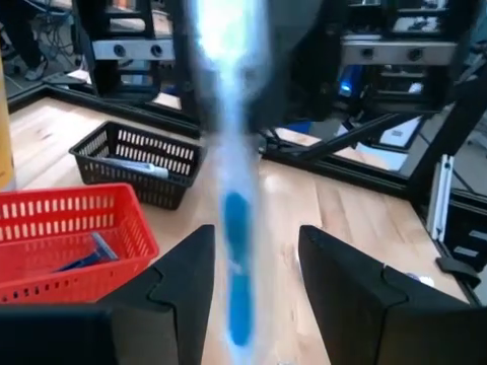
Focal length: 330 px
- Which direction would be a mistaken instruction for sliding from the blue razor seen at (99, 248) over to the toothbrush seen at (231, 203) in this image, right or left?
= left
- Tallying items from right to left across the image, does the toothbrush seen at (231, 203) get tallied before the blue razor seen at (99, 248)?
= yes
